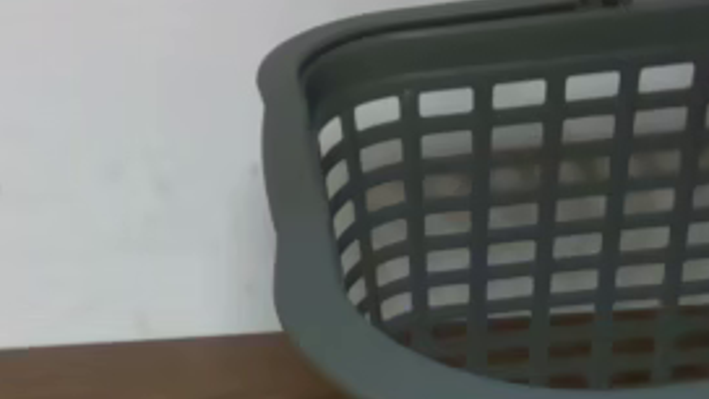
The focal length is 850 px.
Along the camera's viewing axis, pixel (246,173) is 601 millimetres out.
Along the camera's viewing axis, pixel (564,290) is 507 millimetres out.
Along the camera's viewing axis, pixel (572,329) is 517 millimetres out.
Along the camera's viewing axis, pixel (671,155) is 477 millimetres out.
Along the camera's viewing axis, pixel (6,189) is 589 millimetres out.
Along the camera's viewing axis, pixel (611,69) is 445 millimetres out.
